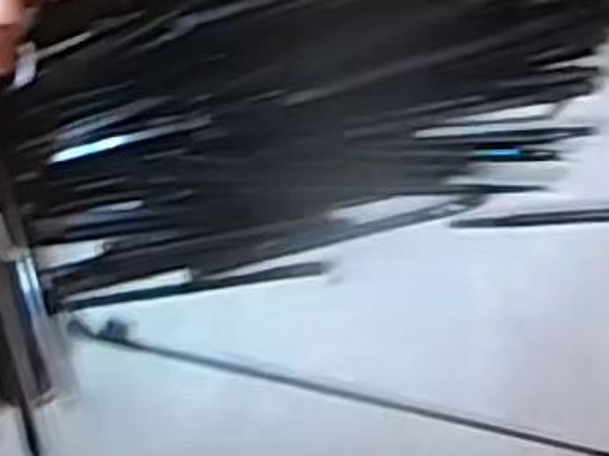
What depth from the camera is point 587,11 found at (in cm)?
37.0

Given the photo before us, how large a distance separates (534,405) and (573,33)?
0.122m

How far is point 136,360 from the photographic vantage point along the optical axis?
1.162 feet

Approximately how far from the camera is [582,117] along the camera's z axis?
1.206 ft

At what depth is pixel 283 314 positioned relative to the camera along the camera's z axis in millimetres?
358

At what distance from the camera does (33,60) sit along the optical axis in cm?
35.0

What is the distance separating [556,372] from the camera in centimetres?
36.2

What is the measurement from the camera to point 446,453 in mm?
358

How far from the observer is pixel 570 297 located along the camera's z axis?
365 millimetres

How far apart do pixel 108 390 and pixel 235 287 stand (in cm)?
5.3

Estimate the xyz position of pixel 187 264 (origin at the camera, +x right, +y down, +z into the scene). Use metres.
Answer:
(-0.038, 0.012, 0.358)

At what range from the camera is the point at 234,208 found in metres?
0.360

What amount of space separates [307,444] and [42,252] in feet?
0.346

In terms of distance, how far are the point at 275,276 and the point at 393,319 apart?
0.132 ft

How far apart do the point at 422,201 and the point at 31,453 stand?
0.498 ft

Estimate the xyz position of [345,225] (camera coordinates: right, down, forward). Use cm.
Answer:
(1.3, -0.1, 36.5)

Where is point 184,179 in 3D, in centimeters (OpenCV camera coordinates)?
(-4.0, -1.6, 35.7)
